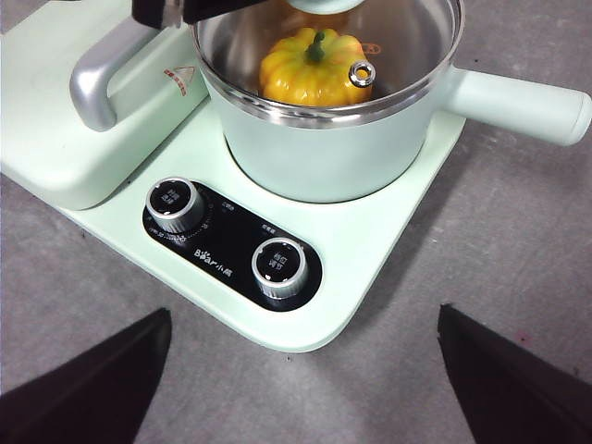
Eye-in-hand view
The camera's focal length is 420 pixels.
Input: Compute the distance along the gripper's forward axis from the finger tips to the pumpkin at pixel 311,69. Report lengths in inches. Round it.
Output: Roughly 7 inches ahead of the tips.
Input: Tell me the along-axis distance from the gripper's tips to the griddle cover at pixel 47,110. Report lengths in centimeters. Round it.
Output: About 20 centimeters, forward only.
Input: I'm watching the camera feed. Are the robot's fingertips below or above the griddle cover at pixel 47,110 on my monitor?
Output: In the 2D image, the robot's fingertips are below the griddle cover at pixel 47,110.
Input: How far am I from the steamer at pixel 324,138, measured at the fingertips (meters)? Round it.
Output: Around 0.13 meters, I'd say.
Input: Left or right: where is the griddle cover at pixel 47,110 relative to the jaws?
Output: I'd say left.
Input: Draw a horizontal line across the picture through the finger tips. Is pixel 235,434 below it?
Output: Yes.
